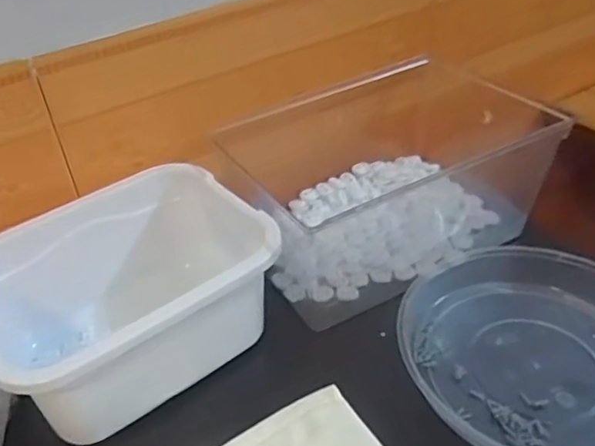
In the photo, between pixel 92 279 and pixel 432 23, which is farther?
pixel 432 23

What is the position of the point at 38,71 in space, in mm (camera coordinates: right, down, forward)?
(-225, -131, 480)

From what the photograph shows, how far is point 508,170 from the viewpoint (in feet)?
2.134

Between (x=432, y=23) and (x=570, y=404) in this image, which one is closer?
(x=570, y=404)

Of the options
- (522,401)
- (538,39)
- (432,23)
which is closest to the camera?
(522,401)

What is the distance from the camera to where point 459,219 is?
65.3 centimetres

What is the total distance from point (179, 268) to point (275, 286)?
107 mm

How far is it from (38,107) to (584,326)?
1.770ft

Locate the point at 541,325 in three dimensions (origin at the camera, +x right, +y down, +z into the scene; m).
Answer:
(0.227, 0.097, 0.549)

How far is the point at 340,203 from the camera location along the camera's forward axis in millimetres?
665

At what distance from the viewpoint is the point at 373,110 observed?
0.707 meters

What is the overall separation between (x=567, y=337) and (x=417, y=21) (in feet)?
1.293

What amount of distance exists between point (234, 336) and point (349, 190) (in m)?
0.241

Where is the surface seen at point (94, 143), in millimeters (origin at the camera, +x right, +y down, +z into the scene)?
(-200, -78, 547)

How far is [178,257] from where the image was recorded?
1.971 ft

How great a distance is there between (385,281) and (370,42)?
10.98 inches

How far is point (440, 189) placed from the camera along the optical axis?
67.9 cm

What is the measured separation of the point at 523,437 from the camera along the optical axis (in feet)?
1.487

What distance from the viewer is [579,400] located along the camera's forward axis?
1.592ft

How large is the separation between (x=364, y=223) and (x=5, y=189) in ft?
1.229

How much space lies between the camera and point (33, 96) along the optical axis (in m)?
0.489

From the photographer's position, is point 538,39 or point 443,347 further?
point 538,39

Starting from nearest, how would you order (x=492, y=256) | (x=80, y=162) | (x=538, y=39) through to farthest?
(x=80, y=162) < (x=492, y=256) < (x=538, y=39)
